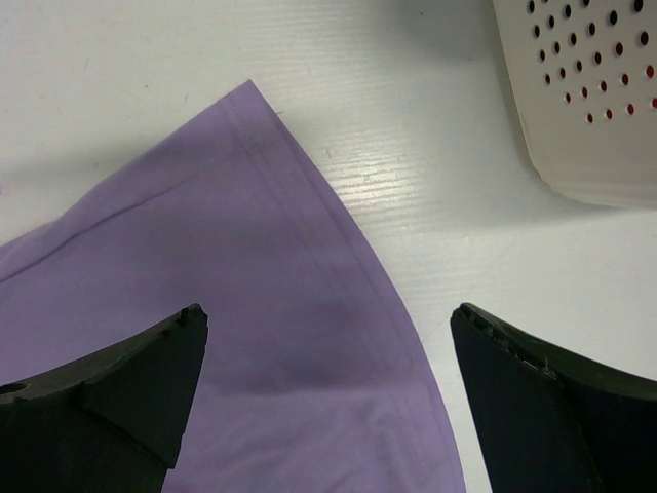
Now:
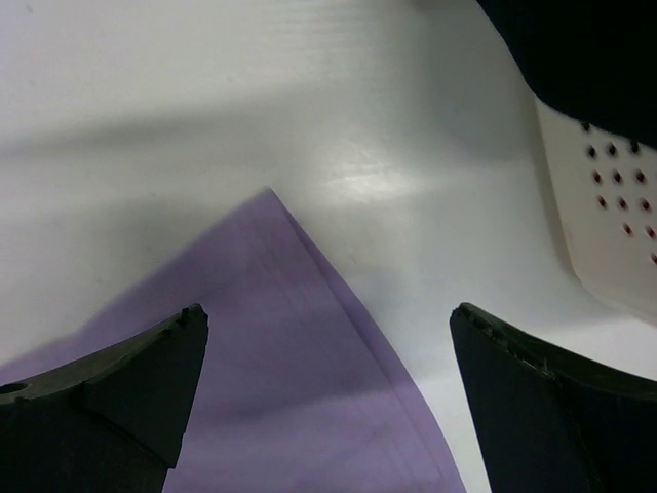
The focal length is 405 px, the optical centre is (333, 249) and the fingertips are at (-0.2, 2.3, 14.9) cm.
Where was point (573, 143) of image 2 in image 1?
[522, 27]
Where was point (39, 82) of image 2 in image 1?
out of view
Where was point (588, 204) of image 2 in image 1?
[537, 86]
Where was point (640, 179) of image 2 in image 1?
[573, 41]
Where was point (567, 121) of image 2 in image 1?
[515, 5]
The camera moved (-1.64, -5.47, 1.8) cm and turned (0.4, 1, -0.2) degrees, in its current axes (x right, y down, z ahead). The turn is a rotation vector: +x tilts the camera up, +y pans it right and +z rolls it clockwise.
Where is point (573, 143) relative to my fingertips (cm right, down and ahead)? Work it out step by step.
In image 1: (522, 27)
Lens distortion: small
With the camera's turn undone = (522, 27) rotated by (-0.4, -1, 0.2) degrees = (514, 33)
Shift in y = 33 − 143 = -110 px
Pixels from centre = 33 − 249 = -216 px
Depth = (focal length × move down − pixels from centre × move ahead) ÷ shift = (405 × (-5.47) − (-216) × 1.8) ÷ (-110) = (-2215.35 − (-388.8)) ÷ (-110) = -1826.55 ÷ (-110) = 16.6 cm
Right of the camera ≈ 10.0 cm
Down from the camera ≈ -4.4 cm
From the fingertips = (right, down, depth) − fingertips = (10.0, -4.4, 16.6) − (-0.2, 2.3, 14.9) = (10.2, -6.7, 1.7) cm
Between the fingers? no
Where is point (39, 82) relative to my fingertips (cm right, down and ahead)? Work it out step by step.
In image 1: out of view, so can't triangulate
Estimated depth ≈ 16.8 cm
Right of the camera ≈ -12.4 cm
Down from the camera ≈ -7.0 cm
From the fingertips = (right, down, depth) − fingertips = (-12.4, -7.0, 16.8) − (-0.2, 2.3, 14.9) = (-12.2, -9.3, 1.9) cm
Between the fingers? no
